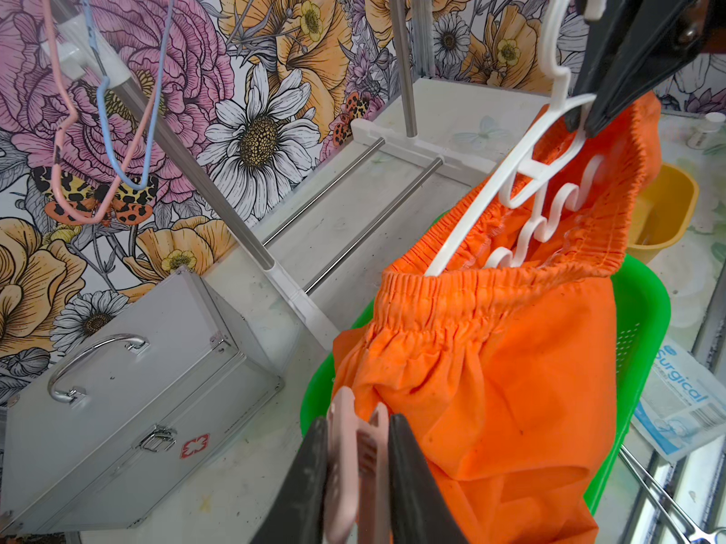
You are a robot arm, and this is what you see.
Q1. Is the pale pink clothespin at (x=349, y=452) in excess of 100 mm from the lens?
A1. No

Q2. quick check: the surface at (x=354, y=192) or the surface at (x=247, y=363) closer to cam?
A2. The surface at (x=247, y=363) is nearer the lens.

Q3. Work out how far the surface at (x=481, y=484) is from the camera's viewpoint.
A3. Looks like 218 mm.

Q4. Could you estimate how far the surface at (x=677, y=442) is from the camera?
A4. Depth: 322 mm.

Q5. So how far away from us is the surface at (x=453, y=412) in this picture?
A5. I'd say 187 mm.

